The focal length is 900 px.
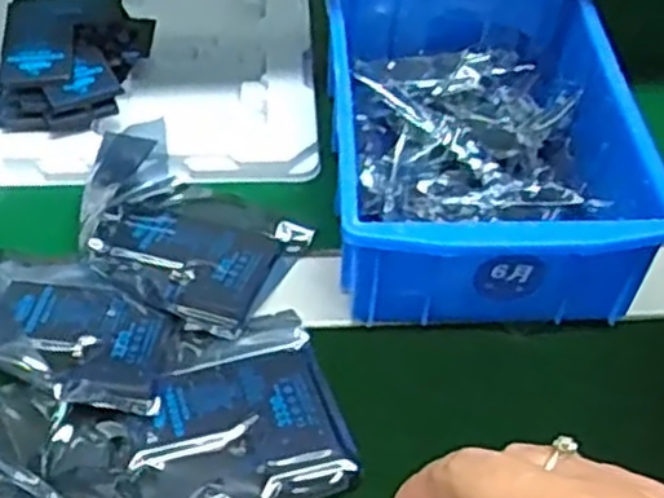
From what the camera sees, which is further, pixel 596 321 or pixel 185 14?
pixel 185 14

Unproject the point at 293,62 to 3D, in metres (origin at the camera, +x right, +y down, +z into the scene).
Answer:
(-0.022, -0.105, 0.513)

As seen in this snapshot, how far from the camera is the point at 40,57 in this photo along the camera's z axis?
45.1cm

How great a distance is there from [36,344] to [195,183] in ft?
0.408

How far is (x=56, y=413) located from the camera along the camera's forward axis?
34.9 cm

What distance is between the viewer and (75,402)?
1.151ft

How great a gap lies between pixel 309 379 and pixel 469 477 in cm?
12.9

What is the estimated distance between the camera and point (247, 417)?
1.157ft

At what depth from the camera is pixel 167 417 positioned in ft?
1.146

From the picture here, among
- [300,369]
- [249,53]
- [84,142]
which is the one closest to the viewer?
[300,369]

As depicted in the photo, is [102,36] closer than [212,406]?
No

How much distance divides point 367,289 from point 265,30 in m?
0.221

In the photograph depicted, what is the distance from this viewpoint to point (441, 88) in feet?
1.471

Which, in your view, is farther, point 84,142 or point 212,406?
point 84,142

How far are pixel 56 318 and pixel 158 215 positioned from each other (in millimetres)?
81

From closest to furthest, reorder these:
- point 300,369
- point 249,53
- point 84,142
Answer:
point 300,369, point 84,142, point 249,53

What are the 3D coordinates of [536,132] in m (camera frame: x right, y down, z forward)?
(0.096, -0.055, 0.433)

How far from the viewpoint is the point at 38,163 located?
1.472 feet

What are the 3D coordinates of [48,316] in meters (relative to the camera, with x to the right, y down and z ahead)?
(-0.123, 0.029, 0.382)

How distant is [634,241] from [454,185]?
91mm

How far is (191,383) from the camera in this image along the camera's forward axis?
0.362 metres

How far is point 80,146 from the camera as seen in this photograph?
45.5cm

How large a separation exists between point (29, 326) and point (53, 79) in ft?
0.448
